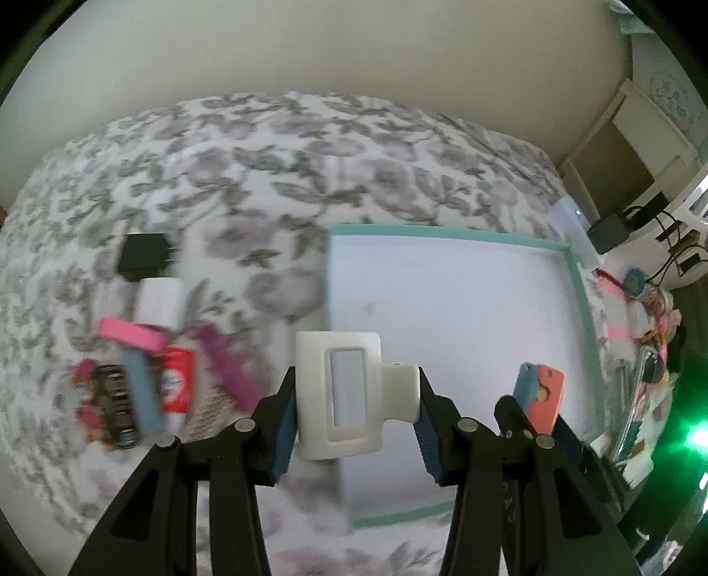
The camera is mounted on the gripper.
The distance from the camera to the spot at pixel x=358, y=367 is 10.8 centimetres.
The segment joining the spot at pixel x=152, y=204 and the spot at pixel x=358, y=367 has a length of 30.1 centimetres.
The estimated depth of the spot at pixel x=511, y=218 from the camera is 28.6 centimetres.
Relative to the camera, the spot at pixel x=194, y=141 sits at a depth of 27.5 centimetres.
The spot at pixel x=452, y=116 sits 35.4 centimetres from the camera.
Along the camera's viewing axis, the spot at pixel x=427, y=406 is 9.1 centimetres out.
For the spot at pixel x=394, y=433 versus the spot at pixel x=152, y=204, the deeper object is the spot at pixel x=152, y=204.
